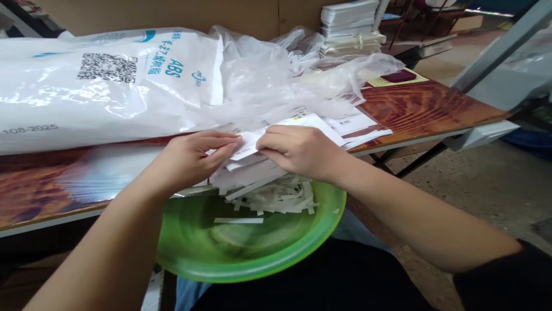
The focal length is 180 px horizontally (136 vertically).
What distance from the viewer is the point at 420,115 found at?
36.3cm

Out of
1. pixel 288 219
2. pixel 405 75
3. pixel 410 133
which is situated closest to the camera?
pixel 410 133

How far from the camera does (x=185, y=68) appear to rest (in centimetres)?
32.8

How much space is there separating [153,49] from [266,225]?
0.513 metres

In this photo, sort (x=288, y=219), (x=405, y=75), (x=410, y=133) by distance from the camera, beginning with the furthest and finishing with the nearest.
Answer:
(x=405, y=75) → (x=288, y=219) → (x=410, y=133)

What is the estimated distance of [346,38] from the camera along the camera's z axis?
0.493 metres

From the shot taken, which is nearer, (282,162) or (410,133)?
(282,162)

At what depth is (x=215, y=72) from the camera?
365mm

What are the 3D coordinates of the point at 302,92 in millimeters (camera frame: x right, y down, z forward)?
(55, -171, 342)

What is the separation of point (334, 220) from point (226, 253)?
21.9cm

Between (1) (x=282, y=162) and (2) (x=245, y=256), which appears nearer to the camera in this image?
(1) (x=282, y=162)

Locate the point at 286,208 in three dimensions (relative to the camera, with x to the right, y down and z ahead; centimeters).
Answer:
(2.3, 14.9, 40.7)

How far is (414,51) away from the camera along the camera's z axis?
2.208ft

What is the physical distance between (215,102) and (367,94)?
0.370 metres

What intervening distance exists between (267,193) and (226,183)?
15.8 centimetres

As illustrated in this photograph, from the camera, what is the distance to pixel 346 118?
1.220 feet

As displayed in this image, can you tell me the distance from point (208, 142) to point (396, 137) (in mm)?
334

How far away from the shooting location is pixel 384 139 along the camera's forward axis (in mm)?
330

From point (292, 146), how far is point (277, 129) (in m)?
0.039

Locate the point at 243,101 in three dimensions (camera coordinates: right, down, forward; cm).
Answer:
(-5.8, -13.0, 31.3)

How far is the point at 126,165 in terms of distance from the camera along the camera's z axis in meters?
0.334

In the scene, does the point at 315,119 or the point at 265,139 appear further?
the point at 315,119

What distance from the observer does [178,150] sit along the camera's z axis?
0.667ft
